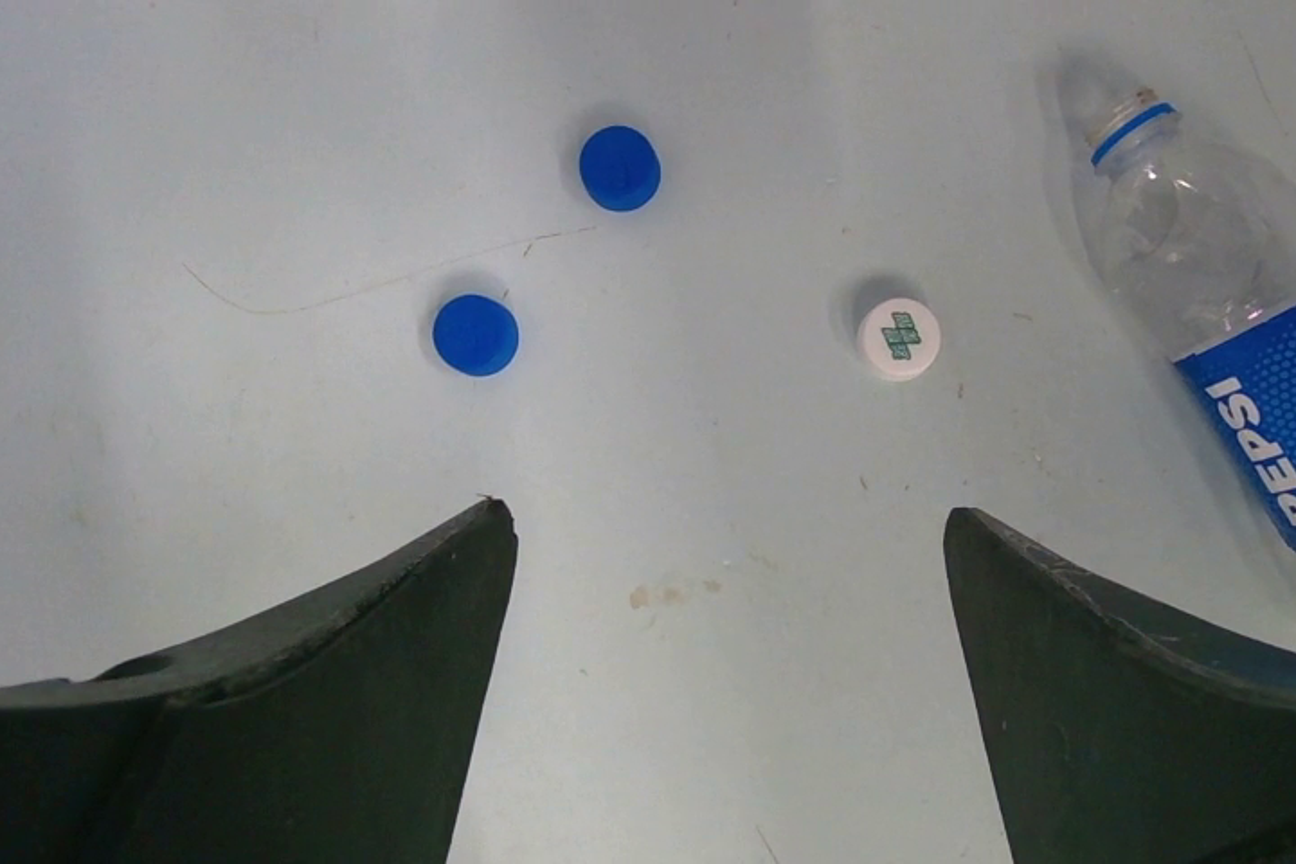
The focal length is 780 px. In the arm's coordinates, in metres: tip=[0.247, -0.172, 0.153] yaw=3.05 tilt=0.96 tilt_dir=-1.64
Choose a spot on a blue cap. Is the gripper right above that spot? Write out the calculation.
Blue cap: pixel (621, 170)
Going straight down, the gripper lands at: (741, 509)
Gap right in the image ≈ -0.045 m
Gap up in the image ≈ 0.128 m
Image right, in the arm's axes = (cos(yaw), sin(yaw)) = (cos(3.05), sin(3.05)) = (-0.996, 0.091)
Image up, in the arm's axes = (-sin(yaw), cos(yaw)) = (-0.091, -0.996)
Move = gap right × image right + gap up × image up = -0.045 × (-0.996, 0.091) + 0.128 × (-0.091, -0.996) = (0.033, -0.132) m
New position = tip + move = (0.247, -0.172) + (0.033, -0.132) = (0.280, -0.304) m
Length of the move = √(0.033² + (-0.132)²) = 0.136 m
Lined up (within 0.02 m)? 0.136 ≥ 0.02, so no
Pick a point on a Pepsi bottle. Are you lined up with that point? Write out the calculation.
Pepsi bottle: pixel (1215, 260)
Going straight down, the gripper lands at: (741, 509)
Gap right in the image ≈ 0.181 m
Gap up in the image ≈ 0.094 m
Image right, in the arm's axes = (cos(yaw), sin(yaw)) = (cos(3.05), sin(3.05)) = (-0.996, 0.091)
Image up, in the arm's axes = (-sin(yaw), cos(yaw)) = (-0.091, -0.996)
Move = gap right × image right + gap up × image up = 0.181 × (-0.996, 0.091) + 0.094 × (-0.091, -0.996) = (-0.189, -0.077) m
New position = tip + move = (0.247, -0.172) + (-0.189, -0.077) = (0.058, -0.249) m
Length of the move = √((-0.189)² + (-0.077)²) = 0.204 m
Lined up (within 0.02 m)? 0.204 ≥ 0.02, so no
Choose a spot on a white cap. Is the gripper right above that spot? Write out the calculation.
White cap: pixel (897, 332)
Going straight down, the gripper lands at: (741, 509)
Gap right in the image ≈ 0.058 m
Gap up in the image ≈ 0.065 m
Image right, in the arm's axes = (cos(yaw), sin(yaw)) = (cos(3.05), sin(3.05)) = (-0.996, 0.091)
Image up, in the arm's axes = (-sin(yaw), cos(yaw)) = (-0.091, -0.996)
Move = gap right × image right + gap up × image up = 0.058 × (-0.996, 0.091) + 0.065 × (-0.091, -0.996) = (-0.064, -0.059) m
New position = tip + move = (0.247, -0.172) + (-0.064, -0.059) = (0.183, -0.231) m
Length of the move = √((-0.064)² + (-0.059)²) = 0.087 m
Lined up (within 0.02 m)? 0.087 ≥ 0.02, so no
